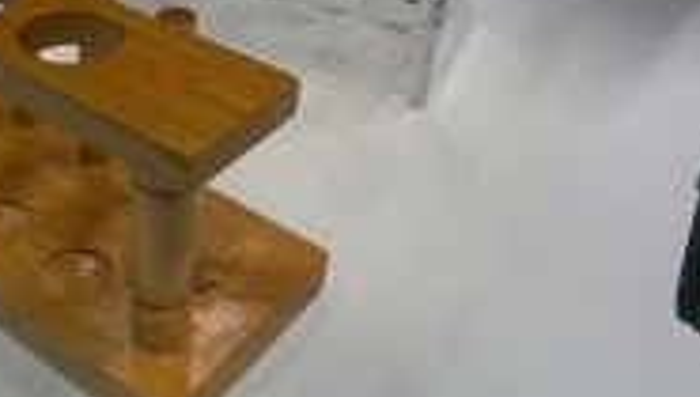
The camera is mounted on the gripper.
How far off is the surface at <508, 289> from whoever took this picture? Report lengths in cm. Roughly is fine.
Roughly 25 cm from the viewpoint.
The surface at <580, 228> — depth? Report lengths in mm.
274 mm, roughly.
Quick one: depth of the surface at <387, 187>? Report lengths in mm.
The depth is 276 mm.
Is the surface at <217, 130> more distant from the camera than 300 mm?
no
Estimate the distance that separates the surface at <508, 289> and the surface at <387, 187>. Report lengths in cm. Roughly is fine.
Just about 5 cm.
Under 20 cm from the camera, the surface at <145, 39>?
yes
